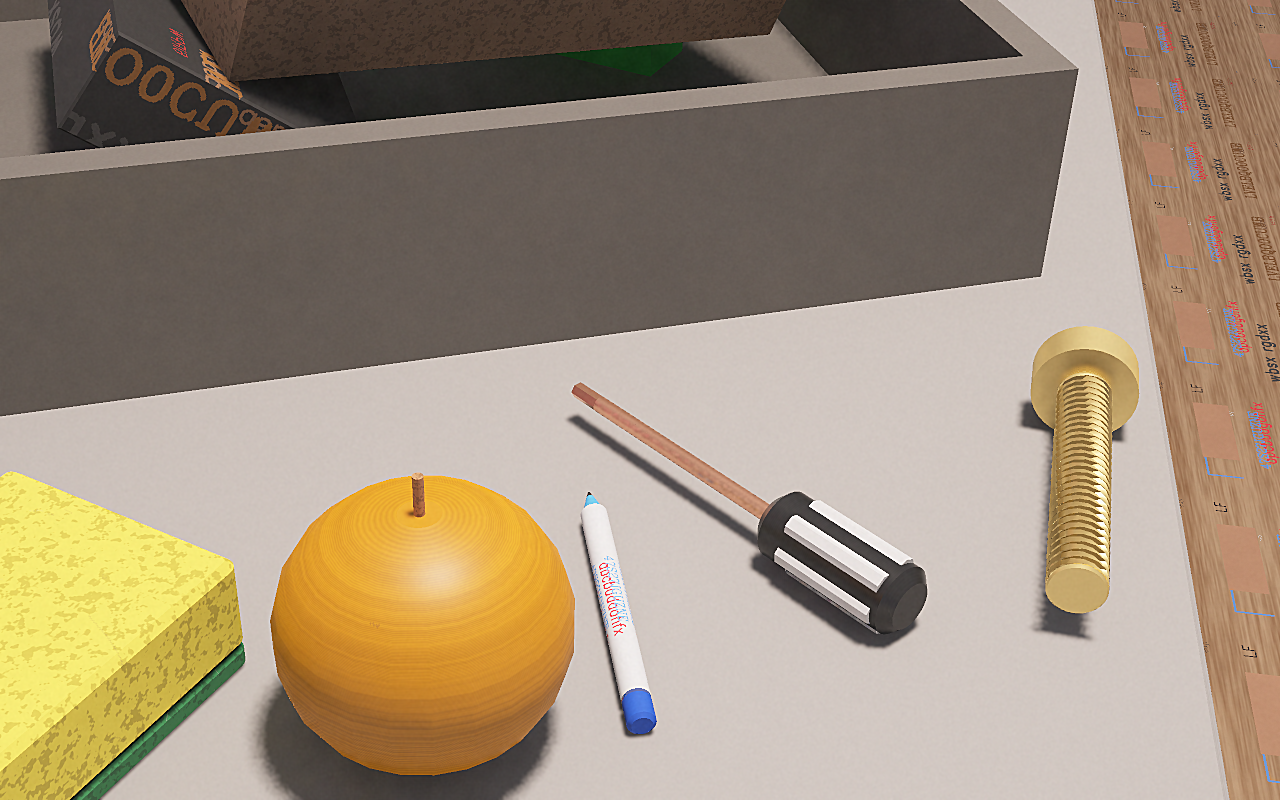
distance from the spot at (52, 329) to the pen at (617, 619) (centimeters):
18.8
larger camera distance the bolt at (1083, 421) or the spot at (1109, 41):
spot at (1109, 41)
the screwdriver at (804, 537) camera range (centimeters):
45.4
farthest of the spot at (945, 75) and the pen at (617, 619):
spot at (945, 75)
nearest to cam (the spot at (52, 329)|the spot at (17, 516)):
spot at (17, 516)
